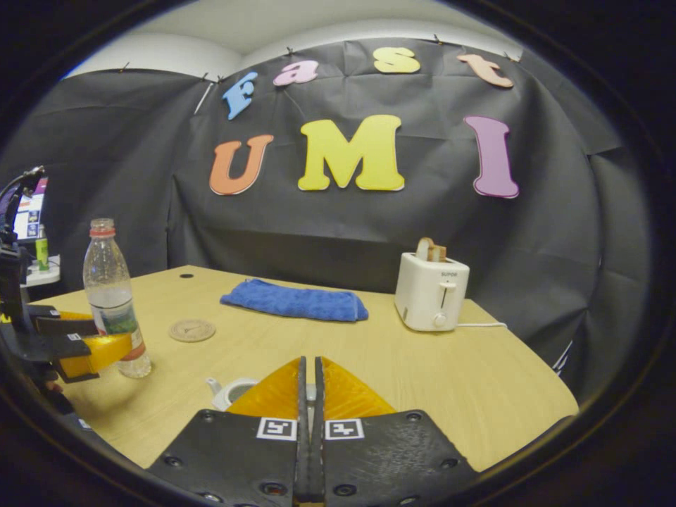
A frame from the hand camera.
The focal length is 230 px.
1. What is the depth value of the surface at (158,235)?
34.1 inches
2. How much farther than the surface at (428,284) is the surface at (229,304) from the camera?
3.2 inches
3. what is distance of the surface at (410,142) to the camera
23.2 inches
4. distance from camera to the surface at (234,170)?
32.5 inches
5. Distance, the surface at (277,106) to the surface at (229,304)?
36.4 inches
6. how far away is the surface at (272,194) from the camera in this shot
30.4 inches
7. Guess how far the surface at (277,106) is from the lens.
30.2 inches
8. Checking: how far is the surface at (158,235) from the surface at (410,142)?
46.6 inches
